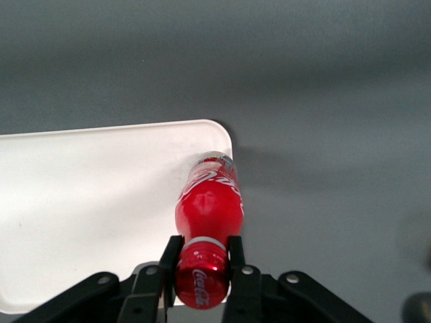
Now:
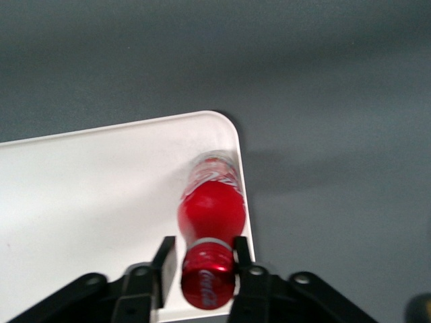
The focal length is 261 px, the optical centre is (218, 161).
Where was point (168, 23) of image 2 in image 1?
[179, 42]
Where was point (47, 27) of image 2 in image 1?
[74, 38]
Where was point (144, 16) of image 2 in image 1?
[158, 35]
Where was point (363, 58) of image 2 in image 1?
[345, 84]
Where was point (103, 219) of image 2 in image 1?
[107, 208]
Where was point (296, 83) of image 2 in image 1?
[286, 101]
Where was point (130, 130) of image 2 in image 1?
[138, 131]
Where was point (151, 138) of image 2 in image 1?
[155, 139]
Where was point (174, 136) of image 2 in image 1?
[176, 140]
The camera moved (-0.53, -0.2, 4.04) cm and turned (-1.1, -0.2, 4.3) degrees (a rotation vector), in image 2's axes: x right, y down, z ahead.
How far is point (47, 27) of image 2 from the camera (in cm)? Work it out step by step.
Same point in image 1: (74, 38)
Lens distortion: small
Corrected for the turn = (74, 38) rotated by (1.1, 0.2, -4.3) degrees = (65, 43)
Parallax in x = 65 - 47 = 18 px
Pixels from centre = 65 - 218 = -153 px
Depth = (focal length * move right - pixels from centre * move ahead) / parallax = (261 * (-0.53) - (-153) * 4.04) / 18 = (-138.33 - (-618.12)) / 18 = 479.79 / 18 = 26.7 cm
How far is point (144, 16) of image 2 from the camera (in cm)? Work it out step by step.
Same point in image 1: (158, 35)
Lens distortion: small
Corrected for the turn = (158, 35) rotated by (1.1, 0.2, -4.3) degrees = (149, 34)
Parallax in y = 34 - 16 = 18 px
Pixels from centre = 34 - 161 = -127 px
Depth = (focal length * move down - pixels from centre * move ahead) / parallax = (261 * (-0.2) - (-127) * 4.04) / 18 = (-52.2 - (-513.08)) / 18 = 460.88 / 18 = 25.6 cm
